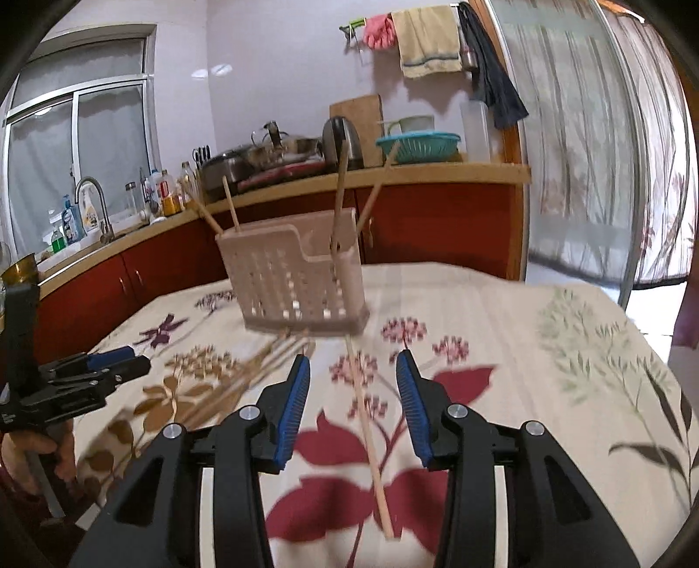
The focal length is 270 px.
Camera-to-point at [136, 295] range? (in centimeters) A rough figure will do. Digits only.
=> 74
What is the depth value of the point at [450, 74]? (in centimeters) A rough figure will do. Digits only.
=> 76
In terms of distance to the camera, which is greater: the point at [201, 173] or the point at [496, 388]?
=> point at [201, 173]
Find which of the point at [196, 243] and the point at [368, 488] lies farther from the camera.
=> point at [196, 243]
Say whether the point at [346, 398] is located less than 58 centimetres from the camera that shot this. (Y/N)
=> Y
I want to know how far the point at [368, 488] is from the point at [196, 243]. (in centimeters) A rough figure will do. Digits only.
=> 110
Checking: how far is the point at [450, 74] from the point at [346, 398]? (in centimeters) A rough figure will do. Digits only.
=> 119
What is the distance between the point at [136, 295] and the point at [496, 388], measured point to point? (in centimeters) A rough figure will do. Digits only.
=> 106
